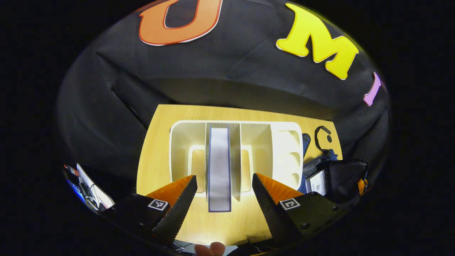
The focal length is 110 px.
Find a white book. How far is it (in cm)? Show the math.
Pixel: (218, 142)
Opposite edges: (208, 169), (229, 169)
Size in pixels = 229 - 208 = 21 px
Actual size ≈ 3.0 cm
Distance from the camera = focal length · actual size / size in pixels = 110 · 3.0 / 21 = 15.7 cm
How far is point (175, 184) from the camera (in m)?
0.105
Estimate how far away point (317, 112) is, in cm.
45.9
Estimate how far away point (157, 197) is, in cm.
6.9
